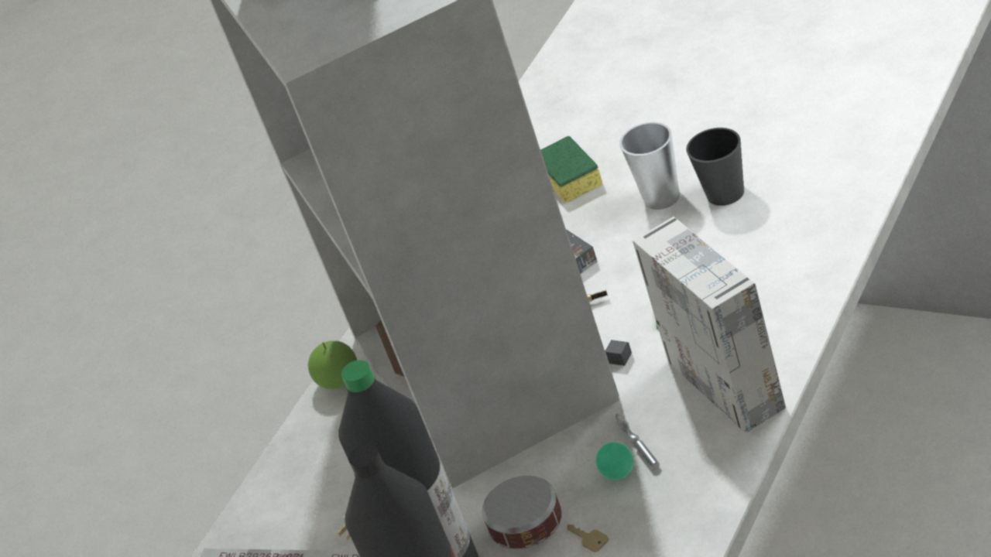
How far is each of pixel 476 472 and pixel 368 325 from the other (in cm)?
31.3

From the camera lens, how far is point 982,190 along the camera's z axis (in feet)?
11.292

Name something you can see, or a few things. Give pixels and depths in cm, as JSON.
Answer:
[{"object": "key", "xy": [590, 538], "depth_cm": 220.2}, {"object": "can", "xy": [522, 512], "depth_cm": 221.4}]

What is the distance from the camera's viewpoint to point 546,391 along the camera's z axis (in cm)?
230.3

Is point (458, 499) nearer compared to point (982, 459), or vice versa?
point (458, 499)

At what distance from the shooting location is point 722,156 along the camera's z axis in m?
2.585

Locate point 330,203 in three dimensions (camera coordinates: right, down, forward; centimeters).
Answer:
(-18.7, -8.5, 228.5)

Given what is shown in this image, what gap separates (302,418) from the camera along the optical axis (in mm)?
2482

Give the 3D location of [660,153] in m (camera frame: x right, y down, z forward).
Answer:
(0.208, -0.158, 2.538)

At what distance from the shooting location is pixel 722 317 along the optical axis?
2155 mm

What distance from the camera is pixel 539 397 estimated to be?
7.556ft

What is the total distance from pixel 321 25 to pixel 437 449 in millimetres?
530

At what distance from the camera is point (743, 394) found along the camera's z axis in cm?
223.0

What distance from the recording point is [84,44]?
5.289 meters

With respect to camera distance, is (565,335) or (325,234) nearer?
(565,335)

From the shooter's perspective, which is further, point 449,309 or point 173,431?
point 173,431

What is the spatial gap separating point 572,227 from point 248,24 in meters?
0.692

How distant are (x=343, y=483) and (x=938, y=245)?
1569 mm
